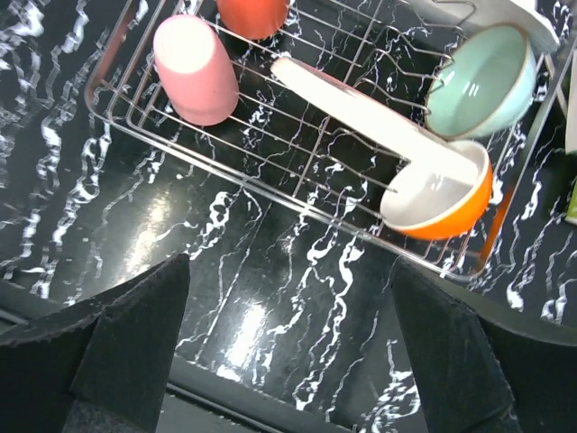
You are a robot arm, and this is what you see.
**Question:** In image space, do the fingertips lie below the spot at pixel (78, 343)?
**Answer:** No.

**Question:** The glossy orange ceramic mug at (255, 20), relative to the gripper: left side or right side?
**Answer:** Left.

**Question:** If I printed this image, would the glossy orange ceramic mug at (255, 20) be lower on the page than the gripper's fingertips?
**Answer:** No.

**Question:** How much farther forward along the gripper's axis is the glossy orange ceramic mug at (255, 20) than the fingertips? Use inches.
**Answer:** Roughly 12.7 inches.

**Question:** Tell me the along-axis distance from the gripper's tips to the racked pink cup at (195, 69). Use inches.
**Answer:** Roughly 8.3 inches.

